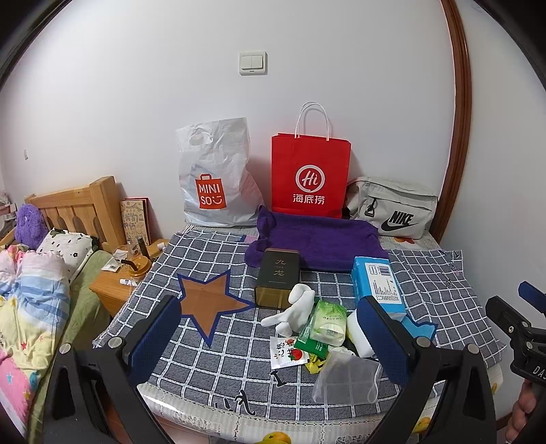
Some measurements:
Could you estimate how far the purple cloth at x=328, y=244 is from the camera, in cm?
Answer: 57.4 cm.
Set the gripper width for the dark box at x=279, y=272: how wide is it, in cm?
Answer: 7.5 cm.
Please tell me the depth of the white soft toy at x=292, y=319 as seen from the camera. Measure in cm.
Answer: 32.0 cm.
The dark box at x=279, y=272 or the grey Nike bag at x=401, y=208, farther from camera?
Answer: The grey Nike bag.
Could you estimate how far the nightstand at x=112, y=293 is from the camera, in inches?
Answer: 23.3 in.
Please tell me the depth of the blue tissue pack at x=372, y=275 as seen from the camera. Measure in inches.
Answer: 15.5 in.
